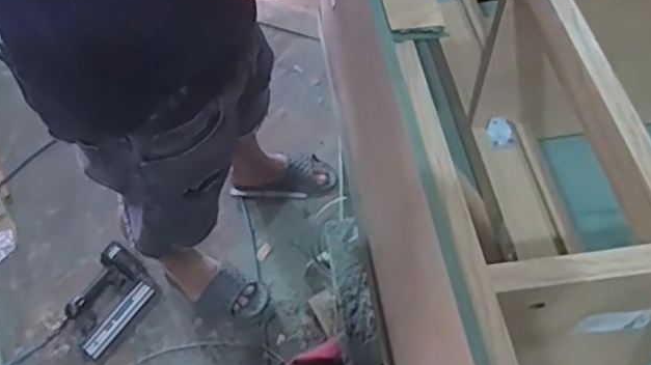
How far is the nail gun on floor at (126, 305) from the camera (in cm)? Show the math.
Endpoints: (147, 269), (80, 349)
True size ≈ 24.2 cm
Size in the image = √((147 − 80)² + (349 − 269)²) = 104 px
Focal length ≈ 640 px
Distance from the camera = focal length × true size ÷ size in the image = 640 × 24.2 ÷ 104 = 148.9 cm
